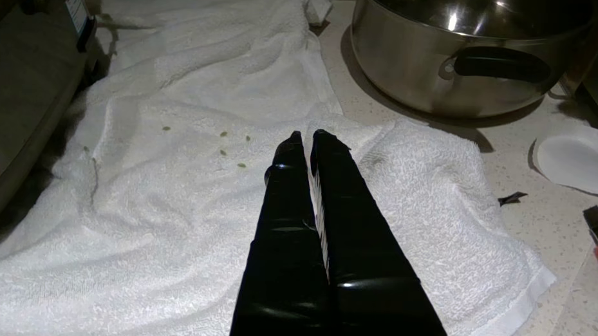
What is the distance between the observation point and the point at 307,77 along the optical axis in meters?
0.502

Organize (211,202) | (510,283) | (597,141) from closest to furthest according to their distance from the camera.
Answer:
(510,283)
(211,202)
(597,141)

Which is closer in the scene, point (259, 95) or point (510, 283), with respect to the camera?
point (510, 283)

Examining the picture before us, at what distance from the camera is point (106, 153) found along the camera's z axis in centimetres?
40.3

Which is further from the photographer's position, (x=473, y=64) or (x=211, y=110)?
(x=211, y=110)

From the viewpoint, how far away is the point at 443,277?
27.4 cm

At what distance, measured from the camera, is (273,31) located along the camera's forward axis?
1.785 feet

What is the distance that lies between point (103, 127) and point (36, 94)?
0.081 m

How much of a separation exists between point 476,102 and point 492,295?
8.18 inches

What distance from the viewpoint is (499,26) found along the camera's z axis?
0.523m

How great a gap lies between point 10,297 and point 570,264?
44.1 cm

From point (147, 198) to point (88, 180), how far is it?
62 millimetres

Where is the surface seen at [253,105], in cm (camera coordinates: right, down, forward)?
(-5.1, -6.9, 46.0)

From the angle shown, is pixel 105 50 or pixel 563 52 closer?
pixel 563 52

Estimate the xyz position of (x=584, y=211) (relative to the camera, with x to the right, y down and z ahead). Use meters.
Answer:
(0.256, 0.039, 0.383)

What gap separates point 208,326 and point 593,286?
0.977ft

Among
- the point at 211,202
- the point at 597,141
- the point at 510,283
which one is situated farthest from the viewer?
the point at 597,141

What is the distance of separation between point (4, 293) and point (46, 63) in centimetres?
19.7

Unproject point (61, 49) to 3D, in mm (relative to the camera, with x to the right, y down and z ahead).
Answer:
(-225, -112, 385)

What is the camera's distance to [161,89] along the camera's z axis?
470 mm

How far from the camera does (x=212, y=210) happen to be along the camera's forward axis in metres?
0.361

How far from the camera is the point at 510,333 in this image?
0.280 meters

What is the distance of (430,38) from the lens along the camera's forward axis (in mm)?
386
